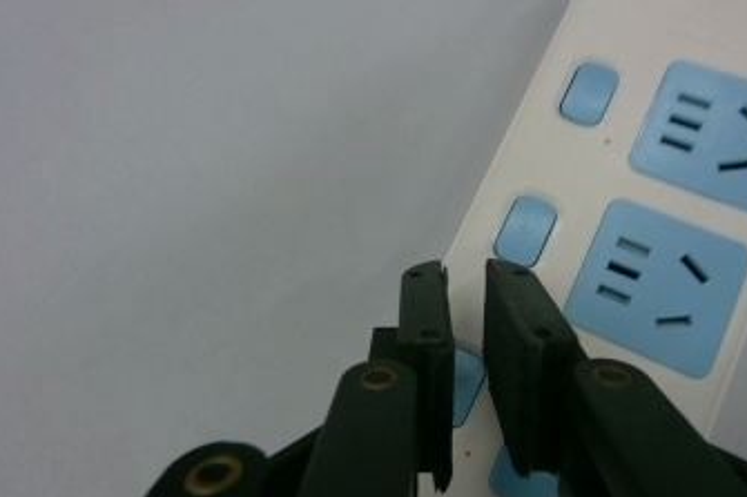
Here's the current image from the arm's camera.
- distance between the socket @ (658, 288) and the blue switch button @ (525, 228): 35 mm
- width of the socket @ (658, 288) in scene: 35 mm
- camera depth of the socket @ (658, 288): 114 mm
